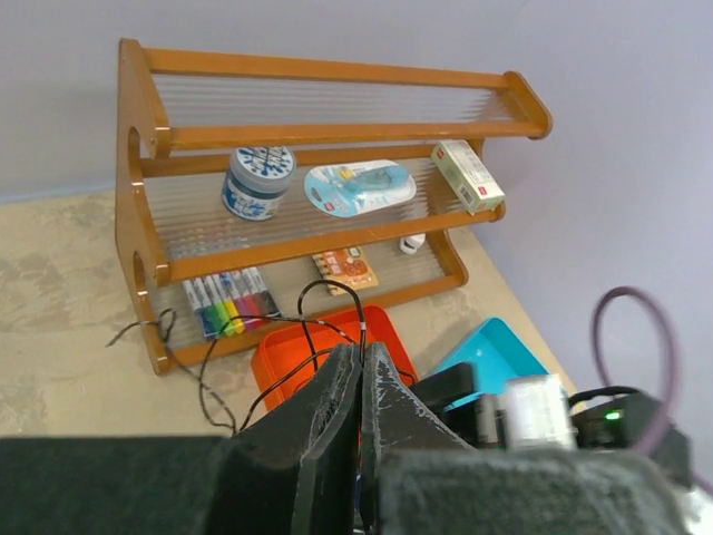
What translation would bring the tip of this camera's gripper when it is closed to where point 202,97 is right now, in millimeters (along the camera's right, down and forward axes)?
(-134, -172, 272)

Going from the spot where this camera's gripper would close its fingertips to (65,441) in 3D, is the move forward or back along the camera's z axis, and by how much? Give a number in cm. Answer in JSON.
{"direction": "back", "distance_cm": 11.4}

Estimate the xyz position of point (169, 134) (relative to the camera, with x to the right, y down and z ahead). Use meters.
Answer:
(-0.137, -0.098, 0.362)

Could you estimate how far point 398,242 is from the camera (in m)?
0.816

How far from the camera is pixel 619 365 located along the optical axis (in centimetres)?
77.7

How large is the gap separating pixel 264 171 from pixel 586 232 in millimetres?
556

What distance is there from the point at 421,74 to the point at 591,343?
0.547 m

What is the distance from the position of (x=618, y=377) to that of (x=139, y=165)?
0.777 m

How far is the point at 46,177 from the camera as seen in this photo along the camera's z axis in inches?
23.70

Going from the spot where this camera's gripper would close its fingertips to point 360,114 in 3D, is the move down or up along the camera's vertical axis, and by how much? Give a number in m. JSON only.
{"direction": "up", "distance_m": 0.185}

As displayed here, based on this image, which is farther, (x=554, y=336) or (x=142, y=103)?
(x=554, y=336)

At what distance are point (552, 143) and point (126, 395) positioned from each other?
723mm

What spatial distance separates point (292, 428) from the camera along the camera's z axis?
80mm

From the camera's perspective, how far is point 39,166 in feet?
1.919

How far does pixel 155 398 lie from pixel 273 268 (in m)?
0.232

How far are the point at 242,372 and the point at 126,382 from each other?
0.127 m

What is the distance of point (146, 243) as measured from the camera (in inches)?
17.84

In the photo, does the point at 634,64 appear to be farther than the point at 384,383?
Yes

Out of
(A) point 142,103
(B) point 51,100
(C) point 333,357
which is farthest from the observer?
(B) point 51,100

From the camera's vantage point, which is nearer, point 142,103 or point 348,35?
point 142,103

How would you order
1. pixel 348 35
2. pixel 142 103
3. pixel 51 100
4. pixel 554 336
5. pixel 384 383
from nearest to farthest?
pixel 384 383 < pixel 142 103 < pixel 51 100 < pixel 348 35 < pixel 554 336

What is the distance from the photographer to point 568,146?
2.515 feet

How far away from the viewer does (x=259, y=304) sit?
24.36 inches

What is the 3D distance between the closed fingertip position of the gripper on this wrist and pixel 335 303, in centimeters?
55.3

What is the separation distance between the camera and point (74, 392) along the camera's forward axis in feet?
1.711

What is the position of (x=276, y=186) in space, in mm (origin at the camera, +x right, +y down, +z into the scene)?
(-80, -82, 493)

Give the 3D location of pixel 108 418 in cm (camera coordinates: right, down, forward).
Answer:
(-26.2, 16.0, 52.1)
